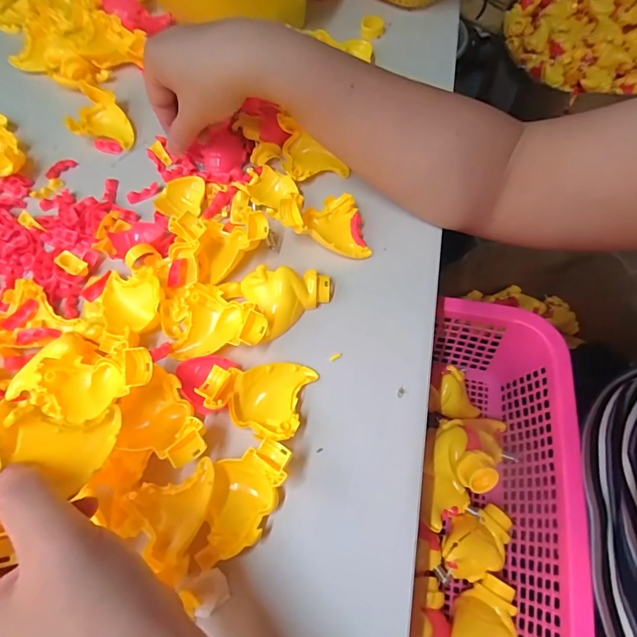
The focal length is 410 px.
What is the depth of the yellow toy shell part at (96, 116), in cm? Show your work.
Edges: (67, 117), (134, 142)
True span ≈ 6.9 cm
Span in the image = √((134 − 67)² + (142 − 117)²) = 72 px
Depth = focal length × true span / span in the image = 410 × 6.9 / 72 = 39.3 cm
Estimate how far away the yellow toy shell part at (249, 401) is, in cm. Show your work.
Edges: (205, 379), (317, 379)
True span ≈ 7.5 cm
Span in the image = 317 − 205 = 112 px
Depth = focal length × true span / span in the image = 410 × 7.5 / 112 = 27.5 cm
